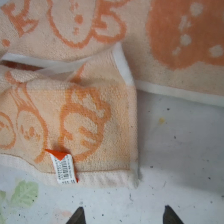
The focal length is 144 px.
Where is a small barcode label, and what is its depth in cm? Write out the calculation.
Pixel: (64, 169)
Edges: (57, 151), (70, 183)
Size in pixels = √((70 - 57)² + (183 - 151)²) = 35 px
Real size ≈ 3.1 cm
Depth = focal length · real size / size in pixels = 144 · 3.1 / 35 = 12.8 cm
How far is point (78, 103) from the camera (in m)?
0.100
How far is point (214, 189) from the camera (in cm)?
10.7
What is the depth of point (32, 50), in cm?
12.5
